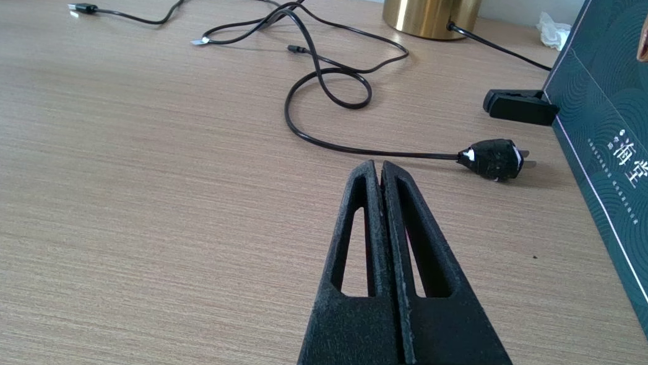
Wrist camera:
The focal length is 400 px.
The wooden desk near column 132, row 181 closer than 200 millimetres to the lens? no
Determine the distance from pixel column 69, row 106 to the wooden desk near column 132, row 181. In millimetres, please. roughly 114 millimetres
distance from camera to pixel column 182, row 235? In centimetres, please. roughly 24.2 centimetres
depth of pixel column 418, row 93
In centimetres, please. roughly 40.6 centimetres
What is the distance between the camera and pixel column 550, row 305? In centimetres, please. roughly 22.4 centimetres
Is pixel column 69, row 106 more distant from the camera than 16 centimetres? yes
